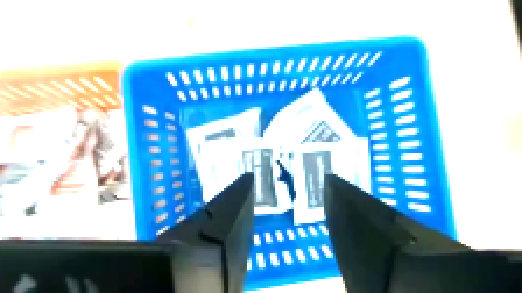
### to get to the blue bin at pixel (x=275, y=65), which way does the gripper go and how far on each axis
Left 0 mm, up 41 mm and forward 55 mm.

